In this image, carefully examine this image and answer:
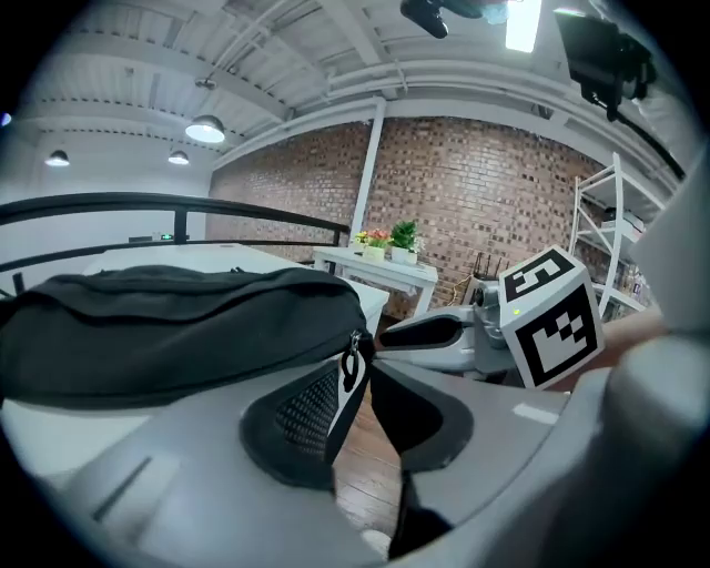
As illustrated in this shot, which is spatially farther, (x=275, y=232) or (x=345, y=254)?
(x=275, y=232)

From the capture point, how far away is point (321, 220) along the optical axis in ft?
4.970

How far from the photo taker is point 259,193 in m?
2.735

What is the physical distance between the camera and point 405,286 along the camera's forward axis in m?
0.951

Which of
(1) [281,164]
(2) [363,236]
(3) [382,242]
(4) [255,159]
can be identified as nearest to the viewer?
(3) [382,242]

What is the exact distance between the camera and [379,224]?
1757 millimetres

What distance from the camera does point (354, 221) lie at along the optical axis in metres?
1.727

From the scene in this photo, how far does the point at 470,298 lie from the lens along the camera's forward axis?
1.336 metres

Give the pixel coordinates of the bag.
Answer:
(168, 323)

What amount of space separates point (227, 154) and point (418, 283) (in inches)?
207.31

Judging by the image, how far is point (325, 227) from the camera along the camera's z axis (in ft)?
5.248

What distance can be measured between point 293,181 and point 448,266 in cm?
245.9

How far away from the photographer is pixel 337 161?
6.187ft

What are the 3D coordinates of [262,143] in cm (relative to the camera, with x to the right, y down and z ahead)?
(-185.8, -275.4, 252.8)

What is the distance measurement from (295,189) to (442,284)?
2.386 m

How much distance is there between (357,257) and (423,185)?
1147 mm

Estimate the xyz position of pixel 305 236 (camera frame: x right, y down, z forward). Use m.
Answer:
(-0.709, -0.633, 2.293)

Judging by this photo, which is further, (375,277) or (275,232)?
(275,232)
